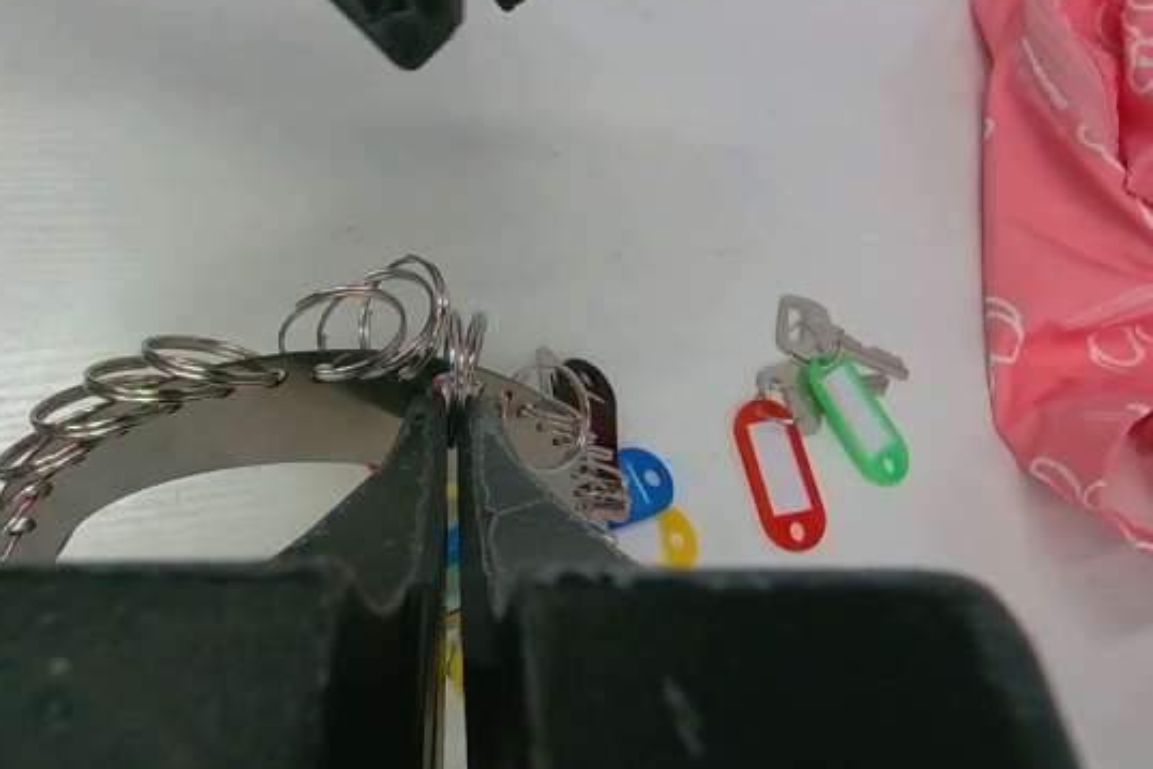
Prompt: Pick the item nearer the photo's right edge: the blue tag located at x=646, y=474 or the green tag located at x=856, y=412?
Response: the green tag

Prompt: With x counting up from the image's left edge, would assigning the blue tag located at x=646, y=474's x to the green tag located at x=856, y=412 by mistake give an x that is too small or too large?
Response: too small

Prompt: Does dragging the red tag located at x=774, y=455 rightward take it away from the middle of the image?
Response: yes

